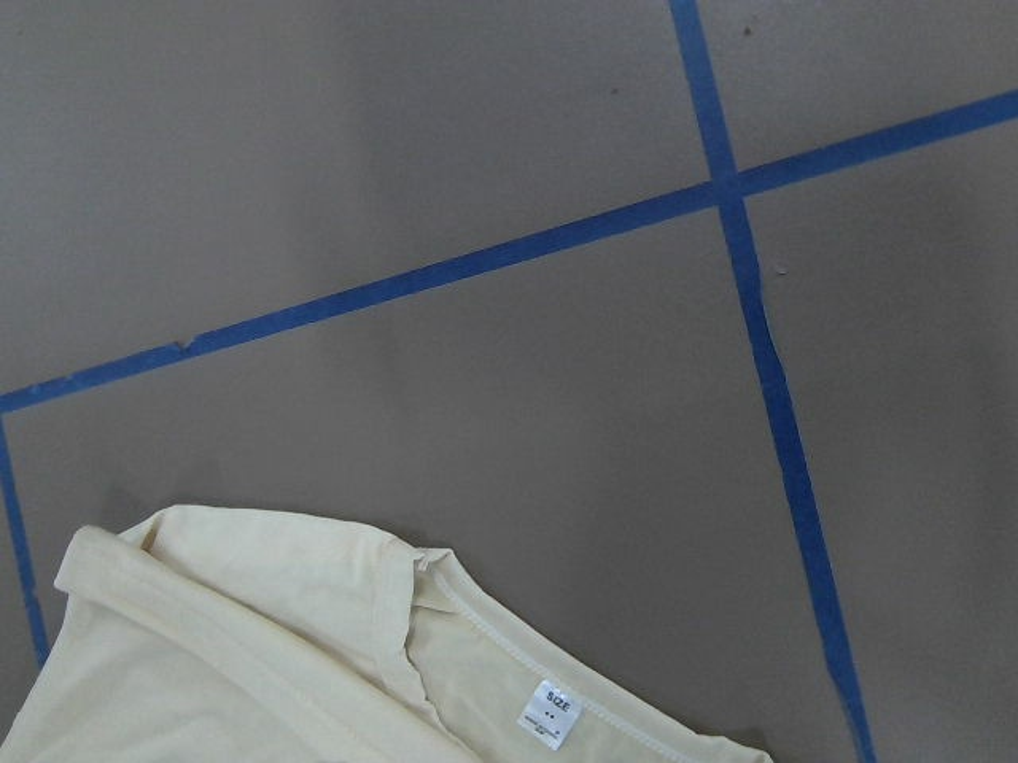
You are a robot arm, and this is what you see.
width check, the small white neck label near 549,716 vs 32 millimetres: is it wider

No.

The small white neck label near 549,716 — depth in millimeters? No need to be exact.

314 millimetres.

